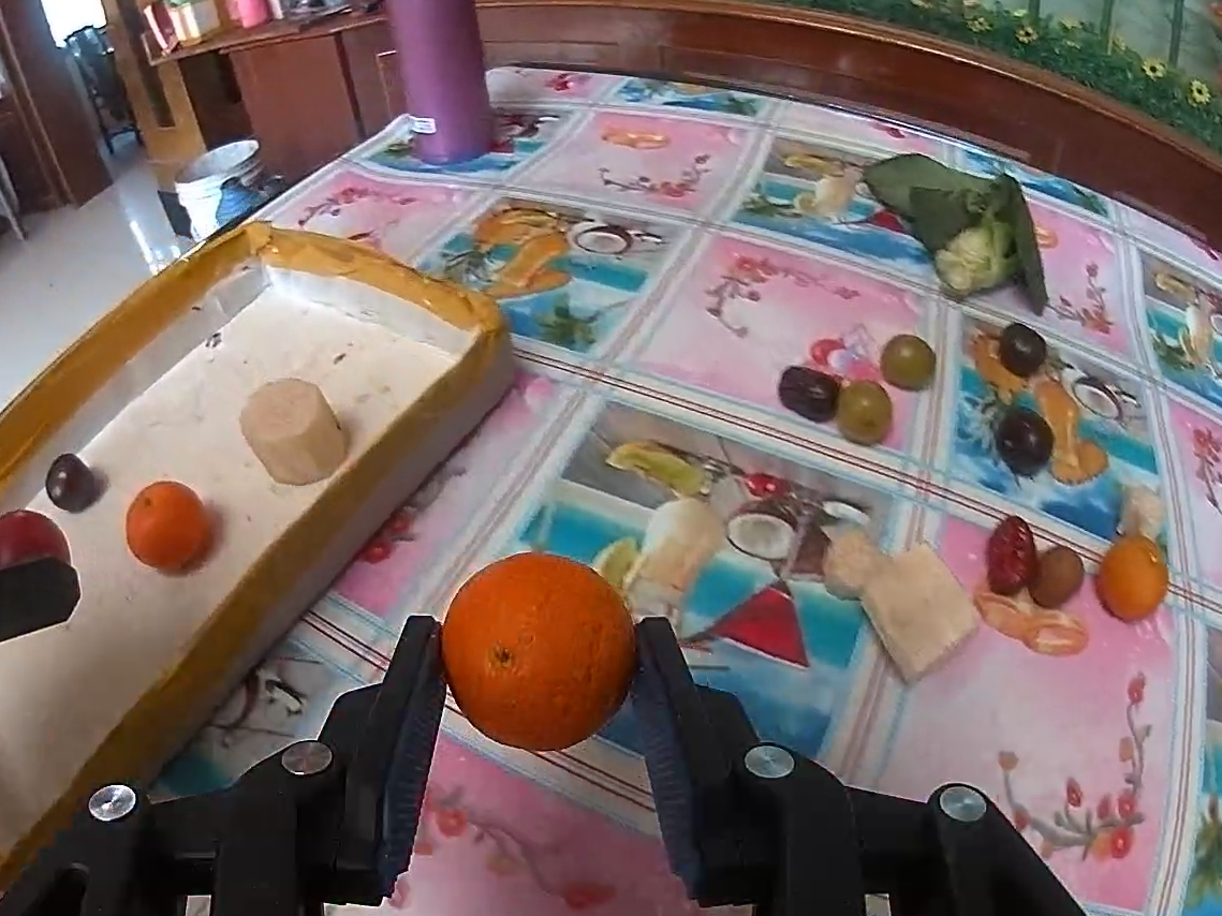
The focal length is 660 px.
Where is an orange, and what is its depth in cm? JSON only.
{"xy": [538, 640], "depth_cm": 10.1}
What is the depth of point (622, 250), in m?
0.347
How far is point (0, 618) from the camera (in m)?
0.117
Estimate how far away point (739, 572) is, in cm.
21.2
